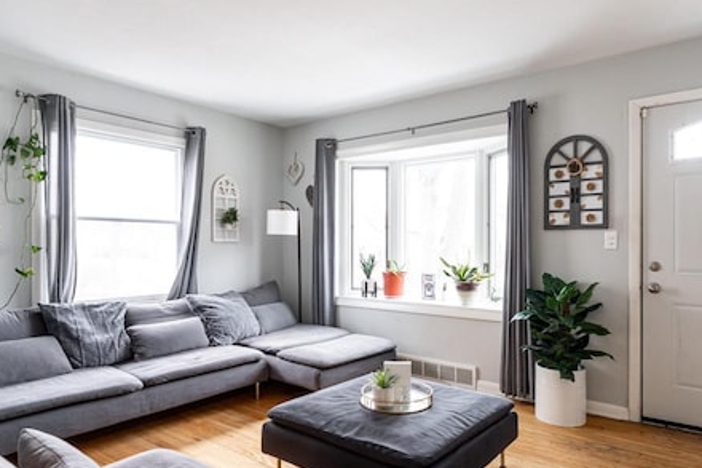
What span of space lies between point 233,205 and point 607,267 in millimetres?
3468

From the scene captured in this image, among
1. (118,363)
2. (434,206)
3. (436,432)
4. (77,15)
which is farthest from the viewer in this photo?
(434,206)

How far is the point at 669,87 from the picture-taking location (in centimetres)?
305

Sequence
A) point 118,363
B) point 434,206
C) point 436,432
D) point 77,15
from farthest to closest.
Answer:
1. point 434,206
2. point 118,363
3. point 77,15
4. point 436,432

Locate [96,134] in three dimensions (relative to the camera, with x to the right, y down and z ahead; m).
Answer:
(-2.08, -0.81, 3.94)

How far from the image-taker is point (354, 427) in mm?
2167

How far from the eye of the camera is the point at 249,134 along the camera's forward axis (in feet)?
16.6

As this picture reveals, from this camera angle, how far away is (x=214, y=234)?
466 cm

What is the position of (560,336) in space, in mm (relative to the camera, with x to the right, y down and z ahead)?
(1467, 714, 3175)

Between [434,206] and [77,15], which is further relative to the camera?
[434,206]

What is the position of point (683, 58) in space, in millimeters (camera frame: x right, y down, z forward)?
(2203, -1159, 3005)

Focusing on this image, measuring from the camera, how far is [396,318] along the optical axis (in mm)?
4404

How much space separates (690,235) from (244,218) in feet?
12.8

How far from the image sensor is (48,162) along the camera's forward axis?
355 centimetres

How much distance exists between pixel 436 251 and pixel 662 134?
2.17 m

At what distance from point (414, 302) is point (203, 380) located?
1.91 m

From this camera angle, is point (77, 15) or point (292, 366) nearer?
point (77, 15)

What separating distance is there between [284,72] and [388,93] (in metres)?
0.99

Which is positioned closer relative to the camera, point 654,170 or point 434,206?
point 654,170

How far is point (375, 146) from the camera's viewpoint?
4.56 meters

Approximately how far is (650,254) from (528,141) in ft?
3.90

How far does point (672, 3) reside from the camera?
8.32 ft

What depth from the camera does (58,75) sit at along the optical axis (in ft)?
12.0
